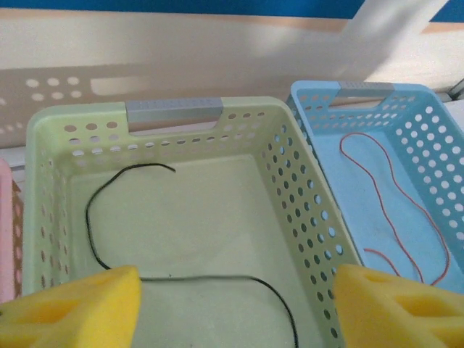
Question: Sweeping your eyes across from the left edge, would the blue basket at (366, 90) be seen before or after the midpoint?
Answer: after

Question: Suppose the blue basket at (366, 90) and a cup placed at the exact middle of the image trade positions. Which way does the cup travel, left or right?
Answer: right

